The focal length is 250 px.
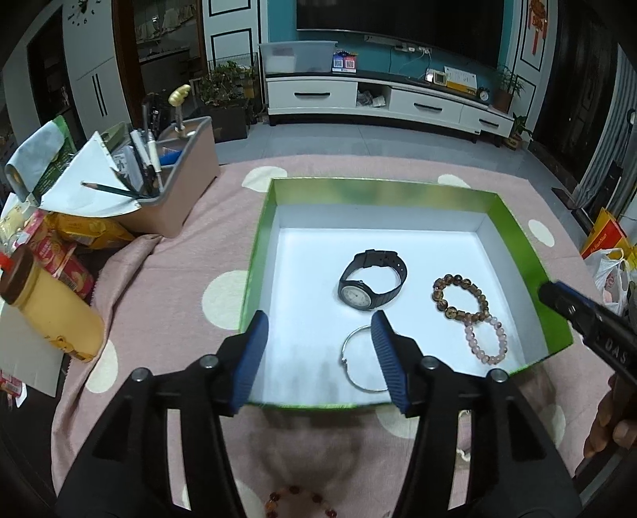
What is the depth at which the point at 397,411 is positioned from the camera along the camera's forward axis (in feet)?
0.538

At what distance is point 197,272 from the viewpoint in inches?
9.84

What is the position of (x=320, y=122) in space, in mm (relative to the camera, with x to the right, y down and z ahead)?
(13, -938, 1592)

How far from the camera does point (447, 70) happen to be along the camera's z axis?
53.92 inches

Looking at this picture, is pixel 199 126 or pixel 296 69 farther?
pixel 296 69

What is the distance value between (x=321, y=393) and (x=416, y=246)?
0.194 m

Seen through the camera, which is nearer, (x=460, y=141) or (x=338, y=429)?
(x=338, y=429)

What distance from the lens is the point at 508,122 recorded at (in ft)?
4.617

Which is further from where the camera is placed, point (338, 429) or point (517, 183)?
point (517, 183)

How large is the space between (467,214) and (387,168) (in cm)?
16.2

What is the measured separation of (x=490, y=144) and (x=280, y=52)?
191.2 centimetres

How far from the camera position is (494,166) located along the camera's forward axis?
1395 millimetres

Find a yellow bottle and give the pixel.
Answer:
[56,307]

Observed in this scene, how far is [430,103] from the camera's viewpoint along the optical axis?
1.384 meters

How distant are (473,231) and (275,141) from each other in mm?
1382

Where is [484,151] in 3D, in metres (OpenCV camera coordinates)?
(1.349, -0.821, 1.531)

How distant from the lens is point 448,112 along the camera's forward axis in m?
1.424

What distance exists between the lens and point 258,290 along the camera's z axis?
181 millimetres
